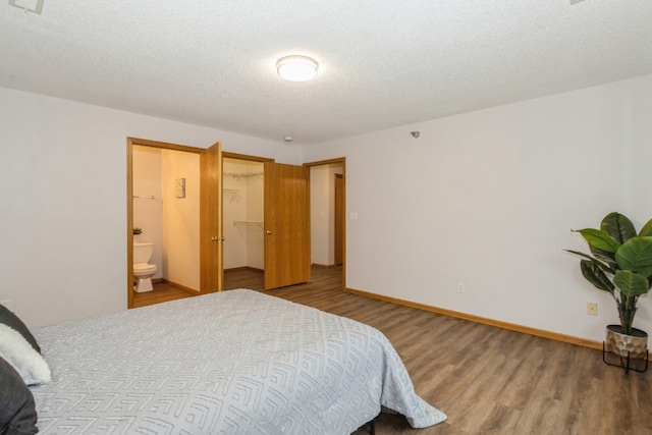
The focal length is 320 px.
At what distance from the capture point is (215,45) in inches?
87.0

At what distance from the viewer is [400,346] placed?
300 cm

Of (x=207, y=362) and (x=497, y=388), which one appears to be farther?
(x=497, y=388)

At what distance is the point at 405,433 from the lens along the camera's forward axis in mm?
1844

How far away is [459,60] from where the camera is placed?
2.44m

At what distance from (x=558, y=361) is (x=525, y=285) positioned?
0.84 metres

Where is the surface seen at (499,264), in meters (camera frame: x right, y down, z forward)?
(1.95, 0.53, 3.56)

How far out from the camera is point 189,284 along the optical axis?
4.95 metres

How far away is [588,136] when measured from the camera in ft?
9.86

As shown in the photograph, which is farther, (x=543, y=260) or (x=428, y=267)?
(x=428, y=267)

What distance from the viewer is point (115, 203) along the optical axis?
3.69 m

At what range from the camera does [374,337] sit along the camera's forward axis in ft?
5.93

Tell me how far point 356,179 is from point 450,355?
289 centimetres

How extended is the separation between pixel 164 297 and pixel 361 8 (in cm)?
448

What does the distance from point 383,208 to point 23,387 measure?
4.09 metres

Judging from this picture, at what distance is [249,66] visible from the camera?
2.53 meters

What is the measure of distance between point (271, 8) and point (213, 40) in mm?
560

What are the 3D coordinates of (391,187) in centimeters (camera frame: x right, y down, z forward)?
(94, -42, 454)

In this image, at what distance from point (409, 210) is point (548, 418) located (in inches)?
108

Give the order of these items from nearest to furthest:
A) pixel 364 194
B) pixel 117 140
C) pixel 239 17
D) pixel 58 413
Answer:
1. pixel 58 413
2. pixel 239 17
3. pixel 117 140
4. pixel 364 194

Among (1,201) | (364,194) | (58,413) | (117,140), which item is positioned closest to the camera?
(58,413)

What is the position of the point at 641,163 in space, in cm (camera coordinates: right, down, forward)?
(276, -47, 277)

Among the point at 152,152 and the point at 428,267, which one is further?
the point at 152,152
